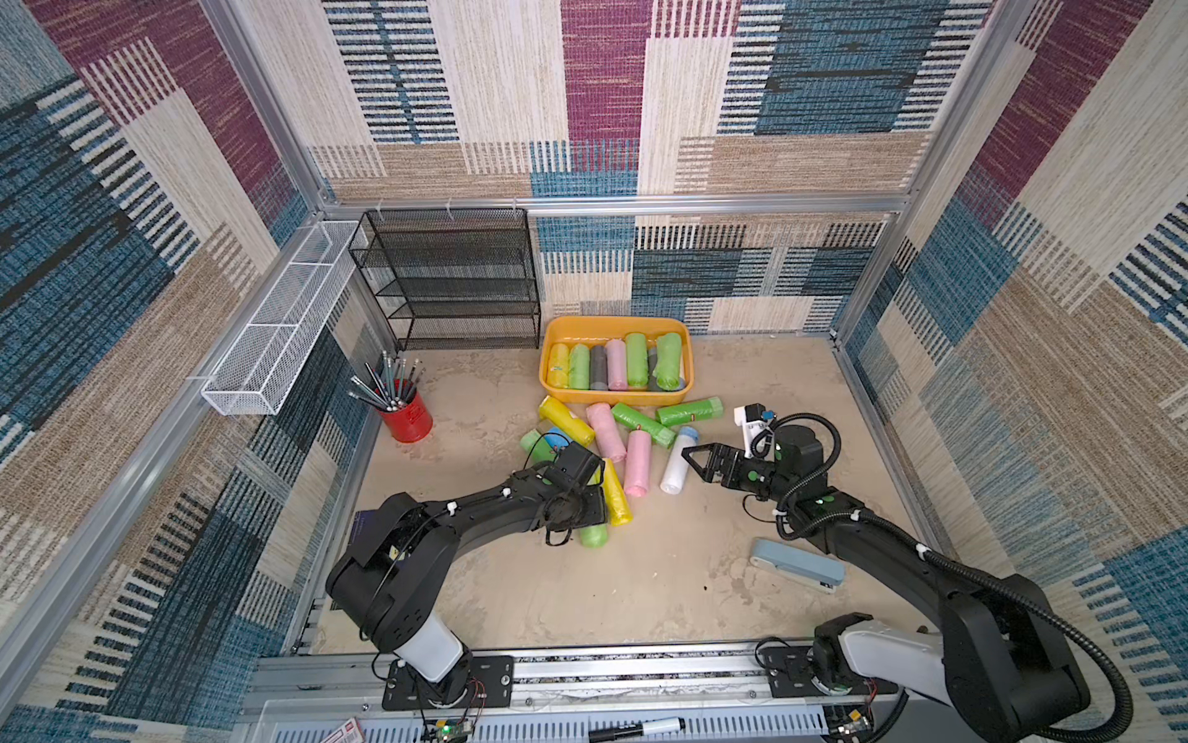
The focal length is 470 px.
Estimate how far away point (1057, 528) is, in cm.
68.6
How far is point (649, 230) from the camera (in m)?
1.032
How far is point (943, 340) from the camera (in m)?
0.904
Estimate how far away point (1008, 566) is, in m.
0.771
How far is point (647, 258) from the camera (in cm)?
109.3
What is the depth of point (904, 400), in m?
1.031
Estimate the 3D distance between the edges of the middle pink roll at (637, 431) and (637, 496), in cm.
13.8
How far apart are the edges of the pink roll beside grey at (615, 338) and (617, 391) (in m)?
0.146
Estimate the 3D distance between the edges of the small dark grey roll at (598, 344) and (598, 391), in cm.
13.0
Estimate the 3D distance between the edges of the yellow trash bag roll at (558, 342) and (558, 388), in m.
0.134
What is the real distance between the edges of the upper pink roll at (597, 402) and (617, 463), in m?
0.145
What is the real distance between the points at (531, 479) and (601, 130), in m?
0.637
